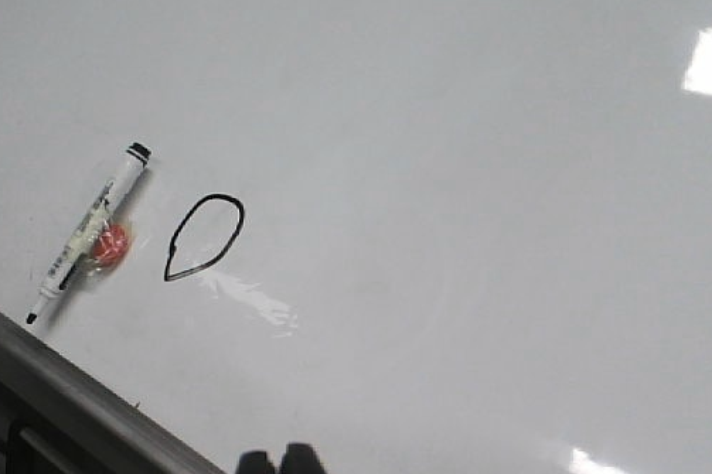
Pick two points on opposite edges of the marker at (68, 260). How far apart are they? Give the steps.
Actual size ≈ 14.2 cm
Endpoints: (28, 323), (143, 147)
Apparent size = √((143 - 28)² + (323 - 147)²) = 210 px
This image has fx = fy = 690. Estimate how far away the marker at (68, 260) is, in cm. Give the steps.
Distance from the camera = focal length · actual size / apparent size = 690 · 14.2 / 210 = 46.7 cm
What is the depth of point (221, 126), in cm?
45.6
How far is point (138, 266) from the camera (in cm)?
45.4
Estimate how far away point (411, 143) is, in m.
0.392
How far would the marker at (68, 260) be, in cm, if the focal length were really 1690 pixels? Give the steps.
Distance from the camera = focal length · actual size / apparent size = 1690 · 14.2 / 210 = 114.3 cm
